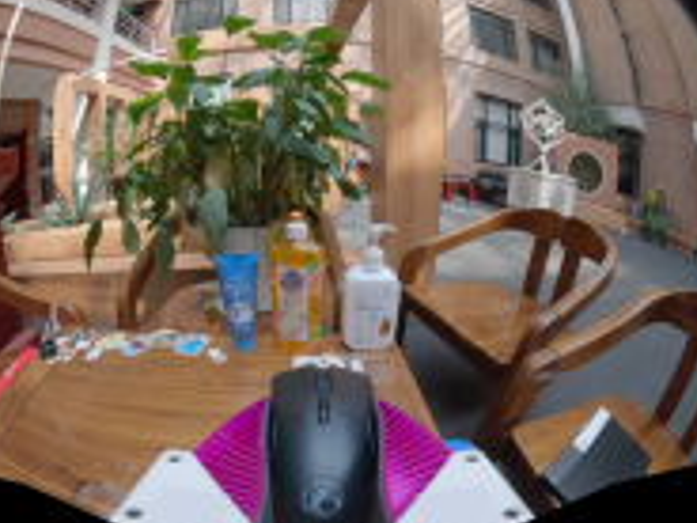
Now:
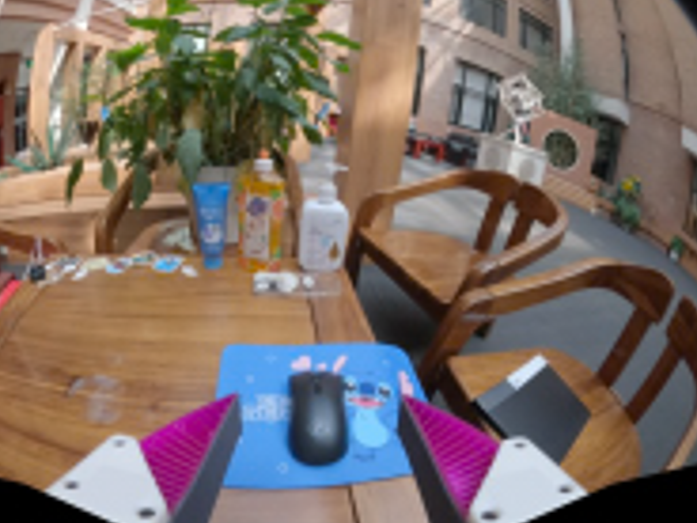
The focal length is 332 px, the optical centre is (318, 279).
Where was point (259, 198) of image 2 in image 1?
[294, 271]
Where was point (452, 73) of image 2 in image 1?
[473, 108]
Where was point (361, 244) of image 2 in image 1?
[406, 302]
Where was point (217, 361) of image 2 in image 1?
hidden
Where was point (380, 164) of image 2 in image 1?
[418, 213]
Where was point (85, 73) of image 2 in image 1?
[109, 127]
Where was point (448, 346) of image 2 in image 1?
[512, 415]
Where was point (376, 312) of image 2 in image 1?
[425, 374]
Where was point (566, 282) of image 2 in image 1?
[626, 324]
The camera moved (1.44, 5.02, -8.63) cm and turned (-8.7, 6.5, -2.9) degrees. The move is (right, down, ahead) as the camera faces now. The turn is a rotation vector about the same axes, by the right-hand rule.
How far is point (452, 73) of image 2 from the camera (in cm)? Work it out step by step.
Match in image 1: (473, 108)
Lens distortion: too large to triangulate
Depth by eye ≈ 582.3 cm
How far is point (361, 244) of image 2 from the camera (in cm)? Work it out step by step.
Match in image 1: (406, 302)
Lens distortion: small
Without the rotation = (406, 302) rotated by (8.7, -6.5, 2.9) degrees = (367, 255)
Disparity in y = 255 − 244 = 11 px
Pixels from centre = 255 − 279 = -24 px
Depth = (focal length × move down − pixels from centre × move ahead) / disparity = (332 × 5.02 − (-24) × (-8.63)) / 11 = (1666.64 − 207.12) / 11 = 1459.52 / 11 = 132.7 cm
